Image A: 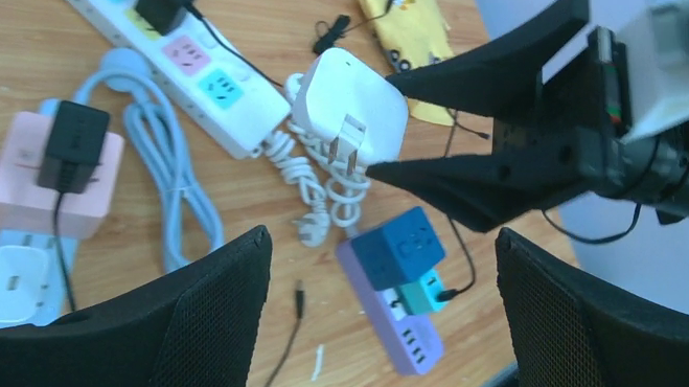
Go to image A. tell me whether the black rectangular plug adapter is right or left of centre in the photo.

left

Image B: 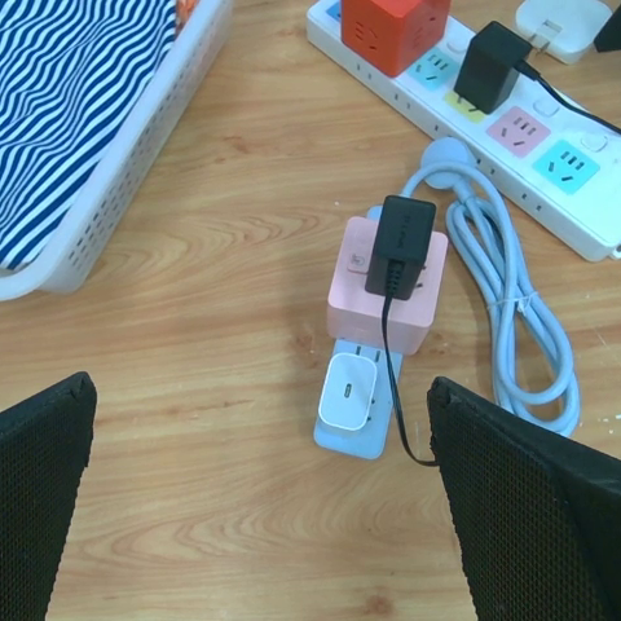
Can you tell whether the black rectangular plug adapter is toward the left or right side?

right

